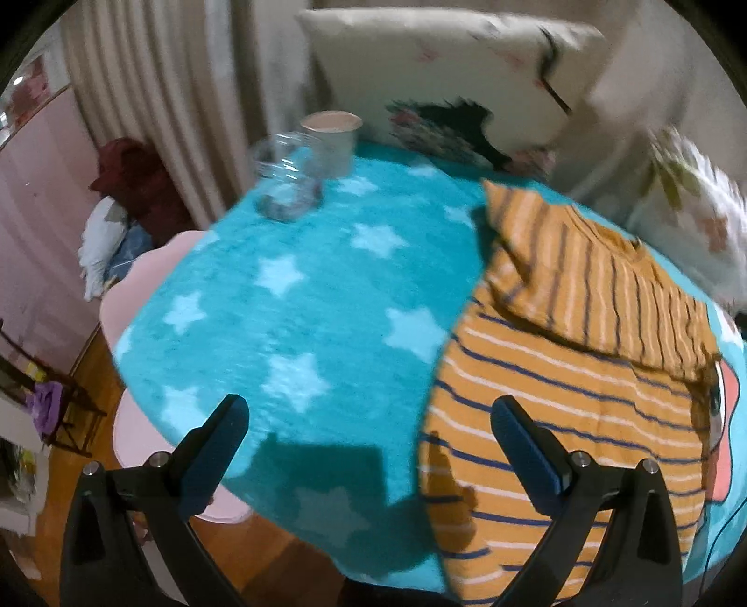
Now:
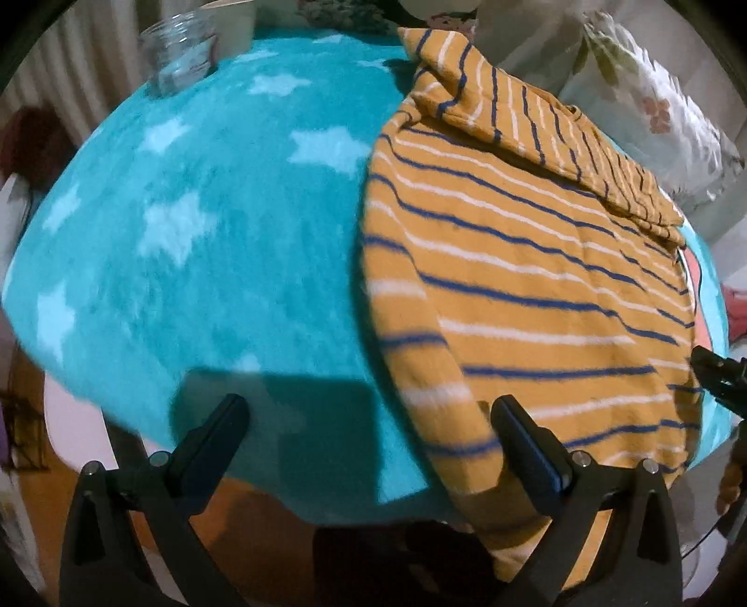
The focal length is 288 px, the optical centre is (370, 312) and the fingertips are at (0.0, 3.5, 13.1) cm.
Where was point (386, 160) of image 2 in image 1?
[451, 364]
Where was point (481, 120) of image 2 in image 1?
[538, 309]
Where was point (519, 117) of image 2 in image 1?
[577, 288]
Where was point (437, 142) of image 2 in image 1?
[500, 328]
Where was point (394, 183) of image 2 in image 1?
[453, 384]
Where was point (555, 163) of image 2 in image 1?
[597, 341]
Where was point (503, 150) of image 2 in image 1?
[553, 335]
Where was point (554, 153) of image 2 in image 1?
[599, 328]
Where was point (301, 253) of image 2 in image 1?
[384, 424]
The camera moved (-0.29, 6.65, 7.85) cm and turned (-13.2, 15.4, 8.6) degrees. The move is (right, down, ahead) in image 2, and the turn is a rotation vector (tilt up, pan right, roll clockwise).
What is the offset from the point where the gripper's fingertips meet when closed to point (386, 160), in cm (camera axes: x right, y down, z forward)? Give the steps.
In image 1: (451, 364)
Lens distortion: too large to triangulate
Depth by eye ≈ 13.9 cm
Right of the camera ≈ 0.9 cm
Down from the camera ≈ -8.1 cm
From the fingertips = (right, down, depth) - fingertips = (0.9, -8.1, 13.9) - (0.0, 3.5, 13.1) = (0.9, -11.6, 0.8) cm
Between the fingers? no
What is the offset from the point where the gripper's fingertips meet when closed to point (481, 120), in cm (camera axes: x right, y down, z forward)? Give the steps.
In image 1: (538, 309)
Lens distortion: too large to triangulate
Depth by eye ≈ 16.7 cm
Right of the camera ≈ 8.2 cm
Down from the camera ≈ -14.2 cm
From the fingertips = (right, down, depth) - fingertips = (8.2, -14.2, 16.7) - (0.0, 3.5, 13.1) = (8.2, -17.7, 3.6) cm
Between the fingers? no
